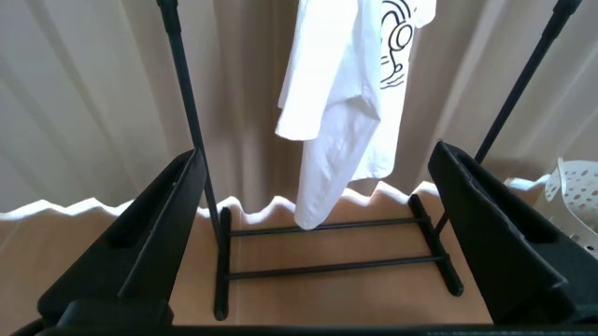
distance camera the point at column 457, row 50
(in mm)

825 mm

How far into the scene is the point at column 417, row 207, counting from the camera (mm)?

1216 mm

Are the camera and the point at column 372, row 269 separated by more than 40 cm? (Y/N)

Y

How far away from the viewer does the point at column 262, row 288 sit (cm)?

99.4 cm

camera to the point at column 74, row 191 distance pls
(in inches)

43.8 in

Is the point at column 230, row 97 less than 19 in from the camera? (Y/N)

N

